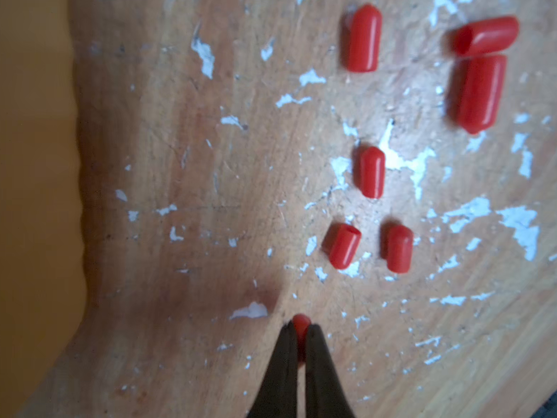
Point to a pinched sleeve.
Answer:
(301, 322)

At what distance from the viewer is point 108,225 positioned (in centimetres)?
9.9

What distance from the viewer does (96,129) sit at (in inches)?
3.38

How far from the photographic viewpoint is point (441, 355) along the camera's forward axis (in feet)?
0.46

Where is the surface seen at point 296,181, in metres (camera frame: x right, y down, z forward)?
(0.008, -0.011, 0.095)

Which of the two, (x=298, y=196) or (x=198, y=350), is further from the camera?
(x=198, y=350)

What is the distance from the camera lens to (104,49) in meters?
0.08

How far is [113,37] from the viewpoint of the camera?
2.99 inches

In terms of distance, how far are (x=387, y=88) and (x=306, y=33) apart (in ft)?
0.11

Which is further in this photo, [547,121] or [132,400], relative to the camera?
[132,400]

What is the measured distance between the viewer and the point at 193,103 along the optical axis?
8.4cm

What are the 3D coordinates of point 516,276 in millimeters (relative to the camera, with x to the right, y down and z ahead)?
(129, 34, 119)

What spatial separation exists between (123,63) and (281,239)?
0.262 ft

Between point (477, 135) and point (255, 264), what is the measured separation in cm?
10.7

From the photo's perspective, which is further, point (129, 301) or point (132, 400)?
point (132, 400)

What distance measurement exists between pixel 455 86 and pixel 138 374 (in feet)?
0.63

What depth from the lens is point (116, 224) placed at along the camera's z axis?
99 millimetres

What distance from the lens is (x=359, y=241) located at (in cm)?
9.9
